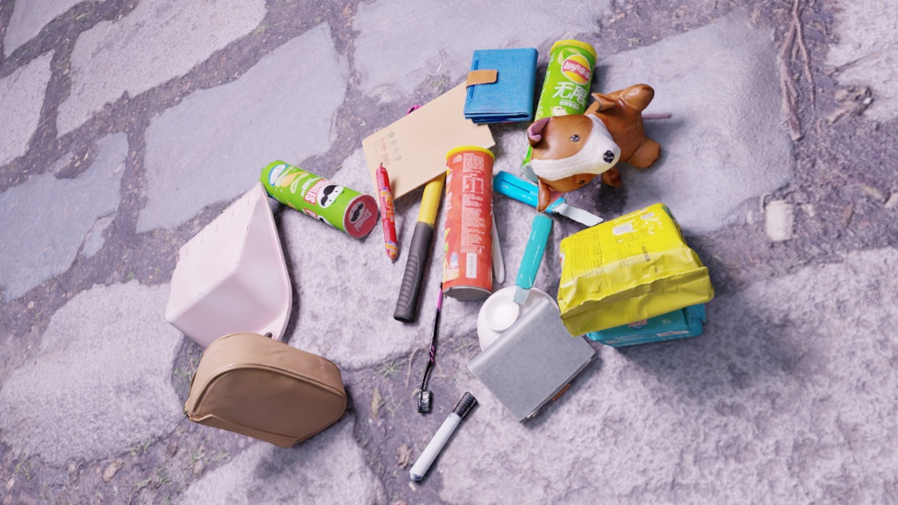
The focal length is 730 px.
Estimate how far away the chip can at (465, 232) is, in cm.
103.0
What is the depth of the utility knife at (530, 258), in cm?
97.4
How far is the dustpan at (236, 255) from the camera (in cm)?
120.7
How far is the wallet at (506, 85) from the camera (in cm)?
112.0
